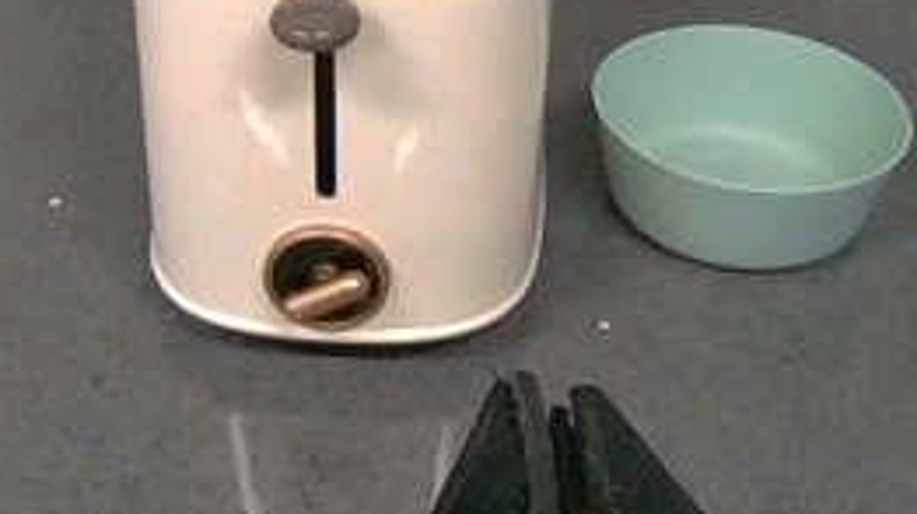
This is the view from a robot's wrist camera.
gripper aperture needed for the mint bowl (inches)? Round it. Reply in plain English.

The mint bowl is roughly 4in across.

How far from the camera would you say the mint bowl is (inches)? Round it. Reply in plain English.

From the viewpoint of this photo, the mint bowl is 23in away.

